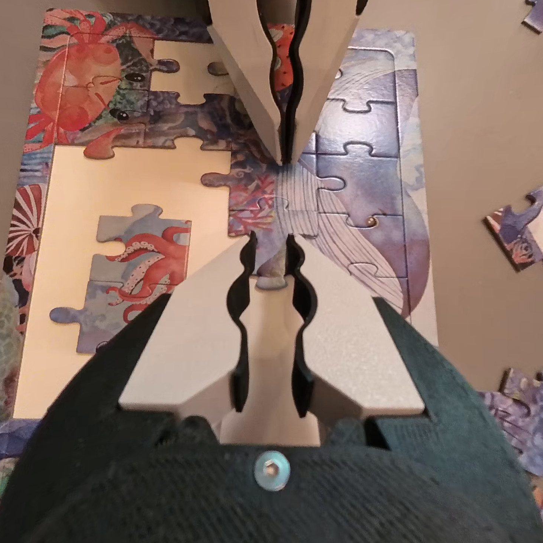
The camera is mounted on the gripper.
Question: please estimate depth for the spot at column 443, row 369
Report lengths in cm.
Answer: The spot at column 443, row 369 has a depth from the camera of 7 cm.

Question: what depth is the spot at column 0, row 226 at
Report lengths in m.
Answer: Measured from the camera, the spot at column 0, row 226 is 0.15 m away.

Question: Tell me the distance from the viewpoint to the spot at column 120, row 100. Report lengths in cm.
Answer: In camera coordinates, the spot at column 120, row 100 has a depth of 16 cm.

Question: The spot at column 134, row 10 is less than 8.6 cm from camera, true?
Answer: Nope.

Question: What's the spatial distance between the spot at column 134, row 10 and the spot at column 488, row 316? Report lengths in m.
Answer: Between the spot at column 134, row 10 and the spot at column 488, row 316, the distance is 0.26 m.

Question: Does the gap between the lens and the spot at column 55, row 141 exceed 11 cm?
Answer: Yep.

